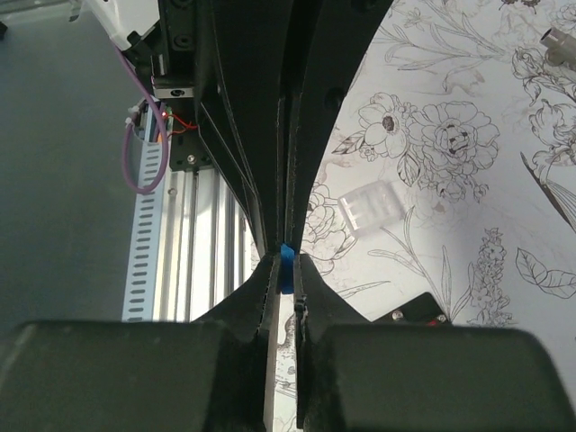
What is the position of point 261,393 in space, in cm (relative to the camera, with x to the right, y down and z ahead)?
(-0.5, 3.0, 6.0)

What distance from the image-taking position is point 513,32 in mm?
470

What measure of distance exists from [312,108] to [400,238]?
308 mm

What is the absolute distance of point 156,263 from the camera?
0.44 m

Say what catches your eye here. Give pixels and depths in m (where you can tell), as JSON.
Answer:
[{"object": "clear plastic cover", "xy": [372, 207]}, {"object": "blue fuse", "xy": [286, 271], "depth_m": 0.117}]

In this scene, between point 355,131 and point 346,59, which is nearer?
point 346,59

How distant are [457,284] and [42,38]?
2.617 feet

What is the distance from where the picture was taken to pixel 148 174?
1.594 ft

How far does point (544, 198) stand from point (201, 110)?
1.301 feet

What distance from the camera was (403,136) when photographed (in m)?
0.45

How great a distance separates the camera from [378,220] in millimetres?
413

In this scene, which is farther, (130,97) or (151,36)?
(130,97)

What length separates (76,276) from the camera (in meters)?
0.45

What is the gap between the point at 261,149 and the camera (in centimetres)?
12.8

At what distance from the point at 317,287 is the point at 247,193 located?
7.5 cm

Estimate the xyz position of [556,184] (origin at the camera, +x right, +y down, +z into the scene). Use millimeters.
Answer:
(297, -37, 391)

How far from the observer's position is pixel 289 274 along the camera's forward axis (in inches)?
4.49

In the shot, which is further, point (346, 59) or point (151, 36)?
point (151, 36)
